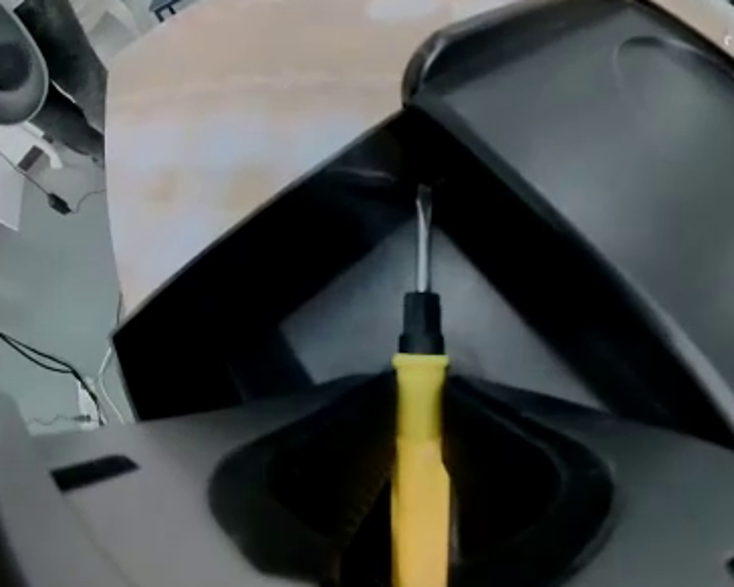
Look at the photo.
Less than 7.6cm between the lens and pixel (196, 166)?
No
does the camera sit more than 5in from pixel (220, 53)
Yes
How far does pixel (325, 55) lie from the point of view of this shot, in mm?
193mm
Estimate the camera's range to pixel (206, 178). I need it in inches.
7.2in
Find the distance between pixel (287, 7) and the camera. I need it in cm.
22.8cm
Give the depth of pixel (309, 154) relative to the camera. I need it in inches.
6.7in
